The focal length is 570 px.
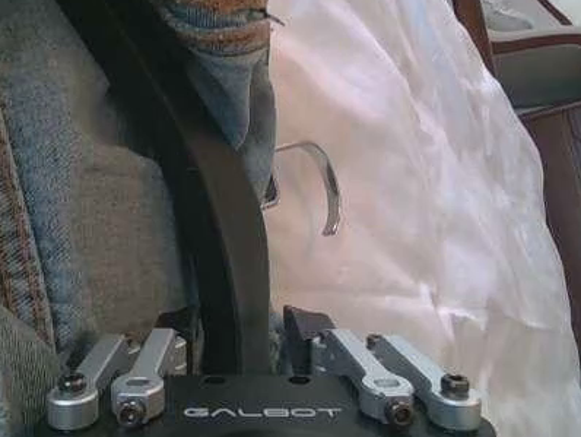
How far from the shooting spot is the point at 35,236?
0.172m

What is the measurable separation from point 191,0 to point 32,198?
9.1cm

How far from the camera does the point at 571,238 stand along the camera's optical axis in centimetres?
268.3

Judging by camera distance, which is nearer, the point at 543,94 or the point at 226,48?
the point at 226,48

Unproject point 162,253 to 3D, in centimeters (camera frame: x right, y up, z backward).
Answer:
(-5.2, -1.4, -22.8)

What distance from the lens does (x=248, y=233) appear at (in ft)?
0.825

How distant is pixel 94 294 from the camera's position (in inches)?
7.34

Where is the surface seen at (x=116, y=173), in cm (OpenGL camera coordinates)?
(-6.4, 1.7, -20.3)

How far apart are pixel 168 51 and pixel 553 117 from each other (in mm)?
2887

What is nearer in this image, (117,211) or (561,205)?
(117,211)

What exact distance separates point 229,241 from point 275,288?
0.081 metres

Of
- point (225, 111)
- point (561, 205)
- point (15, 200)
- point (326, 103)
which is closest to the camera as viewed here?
point (15, 200)

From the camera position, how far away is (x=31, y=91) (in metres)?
0.178

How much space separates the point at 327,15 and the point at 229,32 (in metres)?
0.215

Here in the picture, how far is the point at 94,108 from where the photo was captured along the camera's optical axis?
20.4 centimetres

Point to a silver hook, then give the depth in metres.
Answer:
[333, 200], 0.370 metres

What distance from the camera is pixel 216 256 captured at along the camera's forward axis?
235mm

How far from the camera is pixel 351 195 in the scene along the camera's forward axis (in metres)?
0.390
